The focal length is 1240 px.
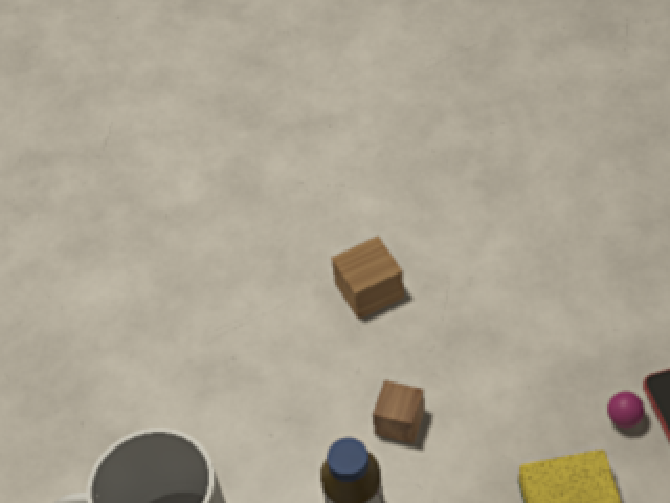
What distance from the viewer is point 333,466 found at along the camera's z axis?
0.897 meters

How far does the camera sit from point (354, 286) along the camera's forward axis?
1058 millimetres

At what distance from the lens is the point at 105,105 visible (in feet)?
4.145

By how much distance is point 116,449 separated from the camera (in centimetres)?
91.5

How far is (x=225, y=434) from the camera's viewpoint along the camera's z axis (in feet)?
3.376
